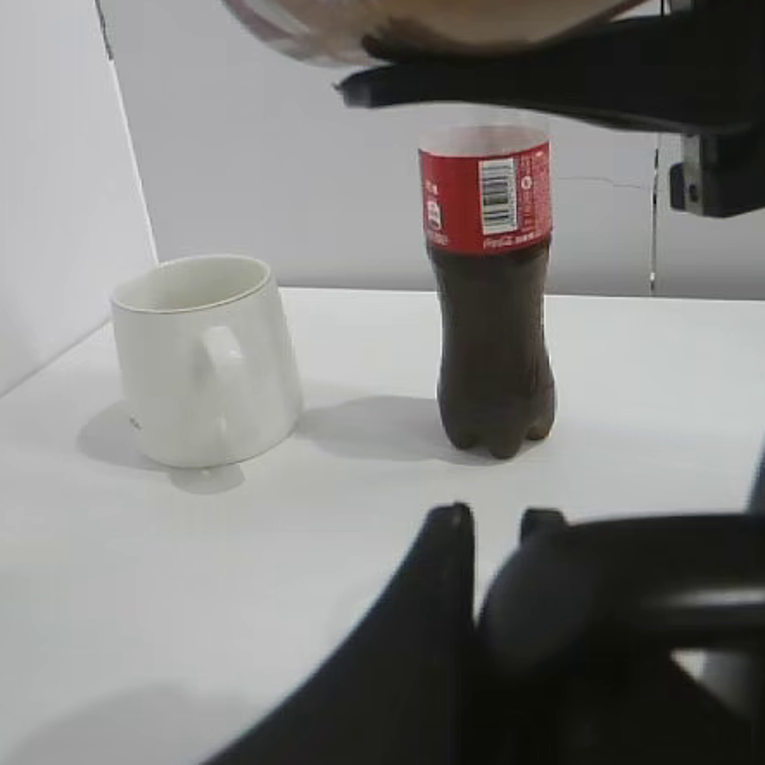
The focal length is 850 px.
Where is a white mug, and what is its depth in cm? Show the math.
Position in the image: (208, 361)
Opposite edges: (122, 377), (290, 346)
Apparent size = √((290 - 122)² + (377 - 346)²) = 171 px
True size ≈ 8.4 cm
Depth = focal length · true size / apparent size = 850 · 8.4 / 171 = 41.8 cm
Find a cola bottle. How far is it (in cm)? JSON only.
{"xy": [493, 301], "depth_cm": 40.2}
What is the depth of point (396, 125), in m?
0.618
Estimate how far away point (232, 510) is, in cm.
40.7
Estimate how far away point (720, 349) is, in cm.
53.7
